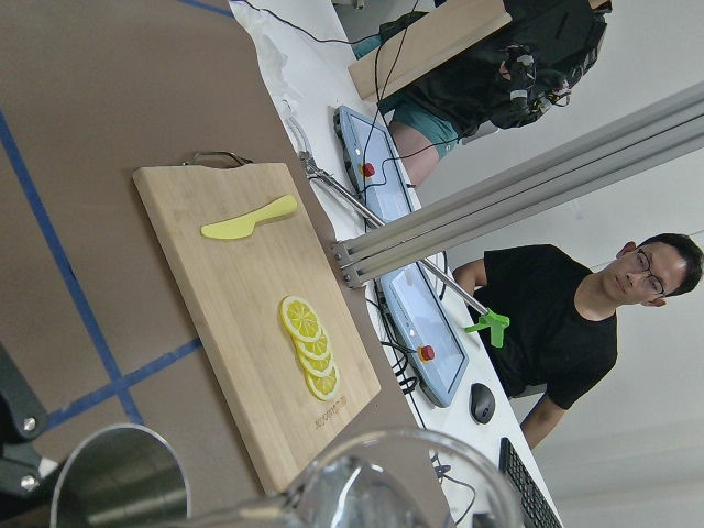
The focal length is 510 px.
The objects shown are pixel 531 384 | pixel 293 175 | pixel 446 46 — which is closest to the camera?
pixel 293 175

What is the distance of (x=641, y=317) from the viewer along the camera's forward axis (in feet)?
7.781

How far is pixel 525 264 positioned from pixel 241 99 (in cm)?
123.0

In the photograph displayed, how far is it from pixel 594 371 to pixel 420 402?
2.791ft

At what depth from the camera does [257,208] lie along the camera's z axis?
59.1 centimetres

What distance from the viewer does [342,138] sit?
1.103m

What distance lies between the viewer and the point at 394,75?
1.270 meters

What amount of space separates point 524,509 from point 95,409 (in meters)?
1.116

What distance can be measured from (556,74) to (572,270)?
0.707 m

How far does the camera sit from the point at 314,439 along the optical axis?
0.533 m

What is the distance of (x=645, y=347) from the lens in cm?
239.6

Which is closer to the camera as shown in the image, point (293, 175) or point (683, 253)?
point (293, 175)

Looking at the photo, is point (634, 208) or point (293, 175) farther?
point (634, 208)

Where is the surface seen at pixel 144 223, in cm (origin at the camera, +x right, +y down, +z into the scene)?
(-19.4, -3.6, 47.4)

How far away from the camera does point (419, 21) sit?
3.991 ft

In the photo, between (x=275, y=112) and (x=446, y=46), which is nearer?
(x=275, y=112)

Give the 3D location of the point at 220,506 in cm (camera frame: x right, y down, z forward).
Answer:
(-11.3, 20.9, 43.4)

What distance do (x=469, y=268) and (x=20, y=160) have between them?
4.754 feet

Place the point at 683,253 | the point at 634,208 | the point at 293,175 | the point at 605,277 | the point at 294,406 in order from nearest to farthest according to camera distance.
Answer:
the point at 294,406 → the point at 293,175 → the point at 683,253 → the point at 605,277 → the point at 634,208

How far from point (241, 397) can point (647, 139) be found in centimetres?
48.5

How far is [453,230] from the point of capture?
63.6 cm

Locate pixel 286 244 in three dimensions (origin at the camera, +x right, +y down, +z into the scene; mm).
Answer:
(-81, -21, 614)

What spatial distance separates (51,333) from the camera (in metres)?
0.370
